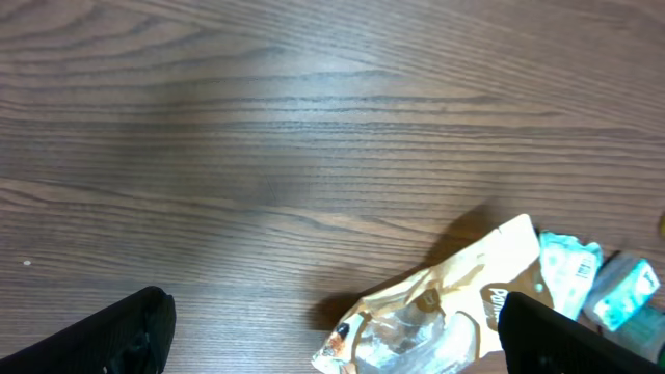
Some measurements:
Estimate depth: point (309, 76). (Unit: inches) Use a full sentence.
The camera sees point (309, 76) at a depth of 9.9 inches.
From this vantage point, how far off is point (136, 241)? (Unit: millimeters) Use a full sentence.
The camera is separated from point (136, 241) by 253 millimeters.
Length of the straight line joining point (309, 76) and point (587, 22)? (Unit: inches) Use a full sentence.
The straight-line distance between point (309, 76) and point (587, 22) is 9.9 inches.
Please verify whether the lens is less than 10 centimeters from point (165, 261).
no
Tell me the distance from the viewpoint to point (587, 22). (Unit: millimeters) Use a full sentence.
The estimated depth of point (587, 22) from the camera is 291 millimeters.
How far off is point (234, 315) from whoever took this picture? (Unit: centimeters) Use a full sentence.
The camera is separated from point (234, 315) by 28.6 centimeters.
